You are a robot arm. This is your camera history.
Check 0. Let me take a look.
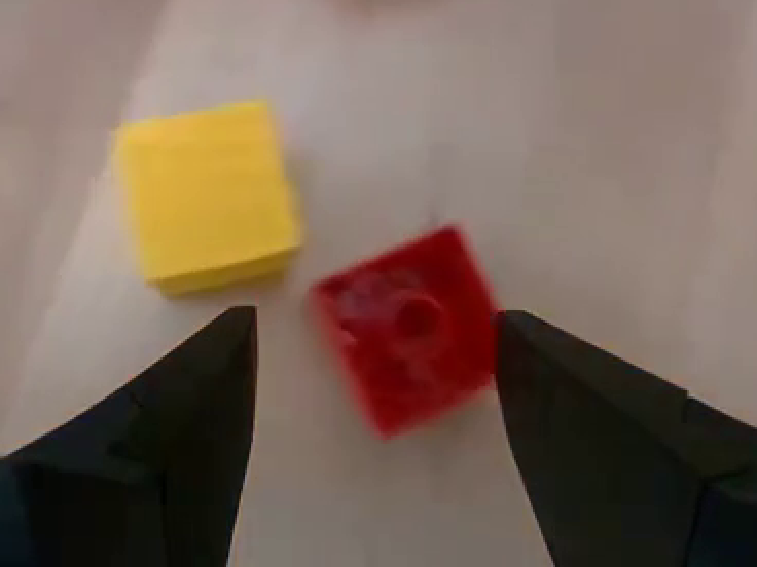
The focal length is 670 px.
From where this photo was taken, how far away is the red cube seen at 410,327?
5.1 inches
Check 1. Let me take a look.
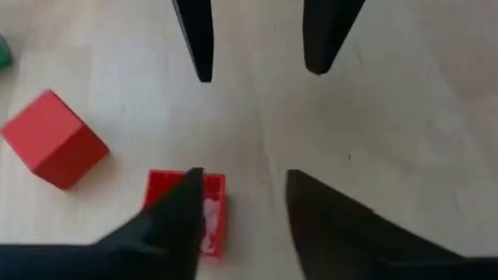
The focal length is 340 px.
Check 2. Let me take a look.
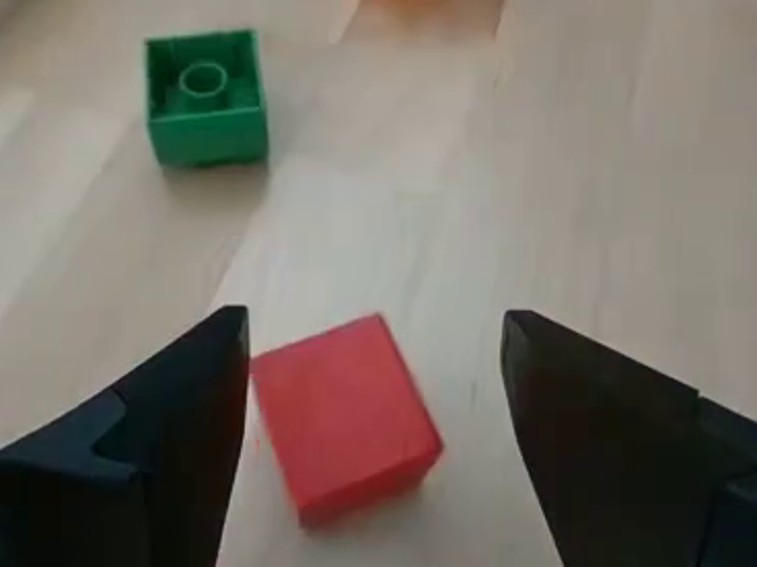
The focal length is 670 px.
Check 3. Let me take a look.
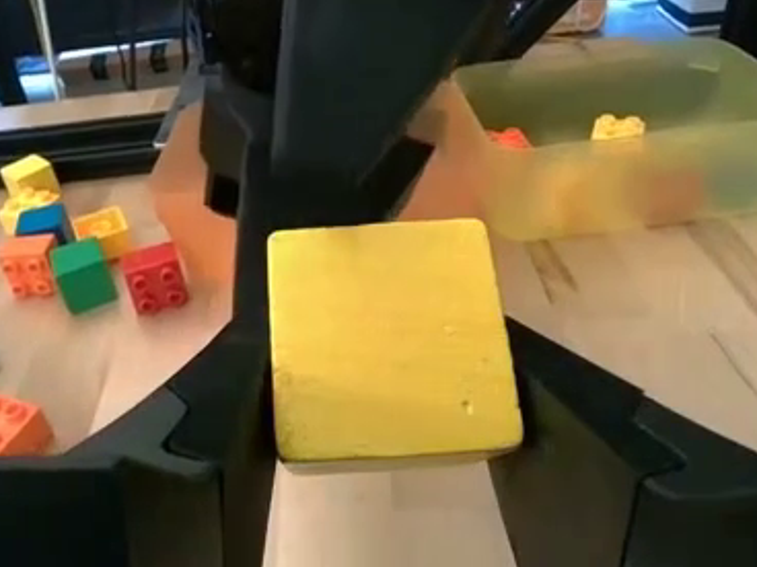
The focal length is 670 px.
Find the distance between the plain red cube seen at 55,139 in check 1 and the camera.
5.7 inches
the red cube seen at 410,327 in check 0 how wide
1.3 inches
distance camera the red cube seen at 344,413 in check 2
5.0 inches
